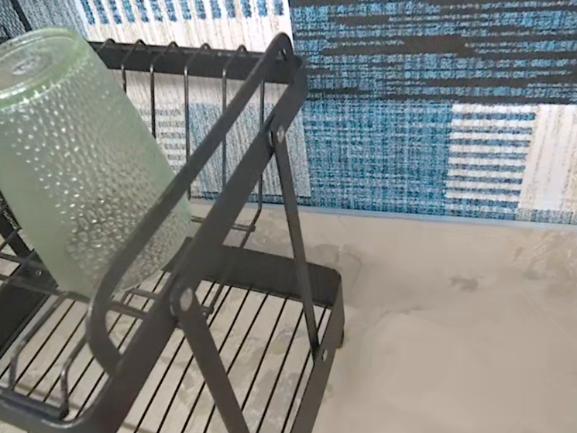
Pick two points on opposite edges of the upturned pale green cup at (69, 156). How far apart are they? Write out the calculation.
Real size: about 6.4 cm
Endpoints: (3, 197), (139, 114)
Size in the image = sqrt((139 - 3)^2 + (197 - 114)^2) = 159 px
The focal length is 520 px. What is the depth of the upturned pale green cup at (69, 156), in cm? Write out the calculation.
Depth = focal length * real size / size in the image = 520 * 6.4 / 159 = 20.9 cm
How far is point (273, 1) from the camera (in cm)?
45.6
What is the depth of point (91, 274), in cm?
23.7
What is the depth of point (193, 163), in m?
0.19
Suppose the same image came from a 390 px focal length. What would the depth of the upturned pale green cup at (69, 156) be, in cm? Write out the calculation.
Depth = focal length * real size / size in the image = 390 * 6.4 / 159 = 15.7 cm
